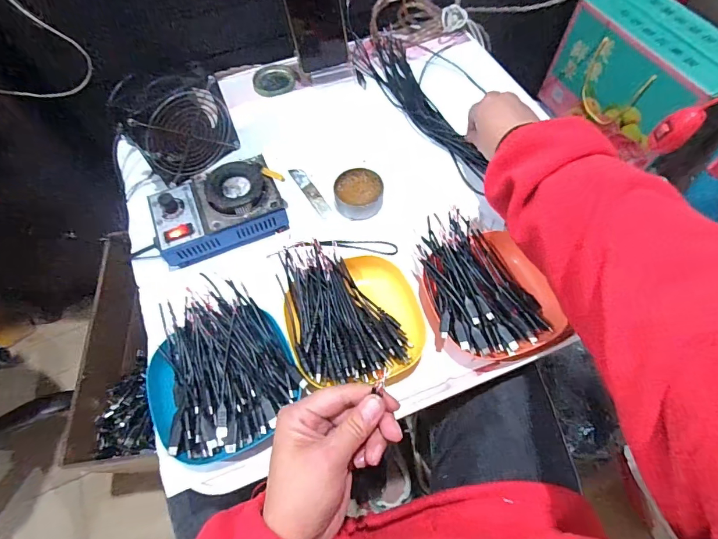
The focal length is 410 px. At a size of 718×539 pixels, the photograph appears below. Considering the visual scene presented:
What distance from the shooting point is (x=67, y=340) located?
1.03 metres

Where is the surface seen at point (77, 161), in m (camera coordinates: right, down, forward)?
(-0.484, -0.186, 0.698)

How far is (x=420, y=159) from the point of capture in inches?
22.07

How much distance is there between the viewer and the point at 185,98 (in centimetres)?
49.3

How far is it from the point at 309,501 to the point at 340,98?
0.56 meters

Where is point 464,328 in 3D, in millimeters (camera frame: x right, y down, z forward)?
(105, 59, 406)

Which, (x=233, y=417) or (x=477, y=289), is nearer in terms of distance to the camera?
(x=233, y=417)

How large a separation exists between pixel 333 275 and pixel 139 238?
0.27 metres

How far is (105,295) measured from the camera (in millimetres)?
734

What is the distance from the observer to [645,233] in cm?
29.7

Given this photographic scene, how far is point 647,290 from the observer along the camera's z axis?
0.28m

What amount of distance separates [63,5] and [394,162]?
45.7cm

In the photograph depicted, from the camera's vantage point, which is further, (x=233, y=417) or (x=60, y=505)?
(x=60, y=505)

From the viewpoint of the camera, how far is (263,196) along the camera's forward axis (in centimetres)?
48.7

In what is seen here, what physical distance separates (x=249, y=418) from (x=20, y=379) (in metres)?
0.95

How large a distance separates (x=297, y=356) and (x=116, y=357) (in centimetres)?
50.3

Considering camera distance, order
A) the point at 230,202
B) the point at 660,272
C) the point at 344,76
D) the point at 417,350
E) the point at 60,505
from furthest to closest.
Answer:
the point at 60,505, the point at 344,76, the point at 230,202, the point at 417,350, the point at 660,272

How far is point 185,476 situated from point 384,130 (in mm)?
493

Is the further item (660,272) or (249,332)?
(249,332)

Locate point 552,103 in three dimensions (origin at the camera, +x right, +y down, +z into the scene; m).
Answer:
(0.464, -0.398, 0.973)

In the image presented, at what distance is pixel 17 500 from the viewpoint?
0.83 metres

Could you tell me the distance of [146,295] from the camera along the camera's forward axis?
18.85 inches

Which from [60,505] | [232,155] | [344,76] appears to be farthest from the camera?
[60,505]
